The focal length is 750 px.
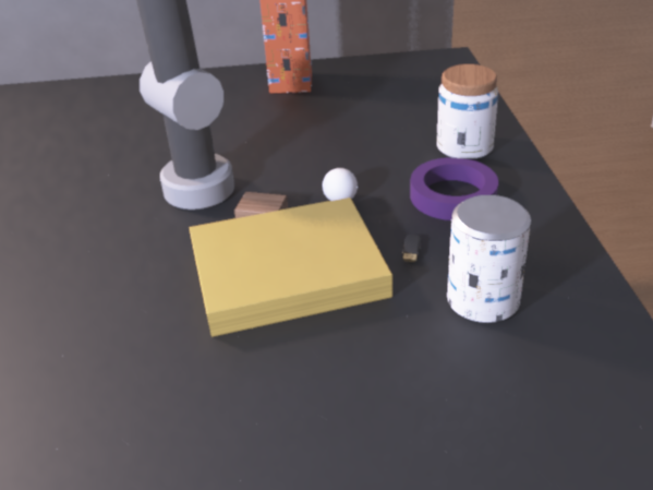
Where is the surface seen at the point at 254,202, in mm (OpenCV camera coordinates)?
(-86, -51, 898)

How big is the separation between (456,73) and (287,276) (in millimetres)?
385

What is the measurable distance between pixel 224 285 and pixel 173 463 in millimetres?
196

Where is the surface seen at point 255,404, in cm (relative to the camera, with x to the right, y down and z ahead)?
(-6.4, 14.4, 67.7)

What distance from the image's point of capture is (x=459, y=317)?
2.474ft

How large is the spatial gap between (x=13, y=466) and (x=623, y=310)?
1.927 ft

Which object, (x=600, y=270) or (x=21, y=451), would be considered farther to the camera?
(x=600, y=270)

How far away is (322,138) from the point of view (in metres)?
1.070

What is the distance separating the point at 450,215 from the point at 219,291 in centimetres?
29.9

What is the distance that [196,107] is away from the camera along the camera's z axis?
0.864m

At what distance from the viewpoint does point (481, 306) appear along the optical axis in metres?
0.728

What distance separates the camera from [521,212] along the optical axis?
705mm

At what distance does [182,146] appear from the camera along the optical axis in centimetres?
90.1

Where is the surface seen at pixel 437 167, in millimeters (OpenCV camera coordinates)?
(142, -99, 947)

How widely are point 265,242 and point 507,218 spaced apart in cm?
26.8

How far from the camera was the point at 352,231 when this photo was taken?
32.58 inches

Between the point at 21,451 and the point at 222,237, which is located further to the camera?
the point at 222,237

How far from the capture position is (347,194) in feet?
2.982

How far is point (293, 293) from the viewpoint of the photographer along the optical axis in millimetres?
749

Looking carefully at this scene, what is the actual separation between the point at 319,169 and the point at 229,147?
5.76 inches
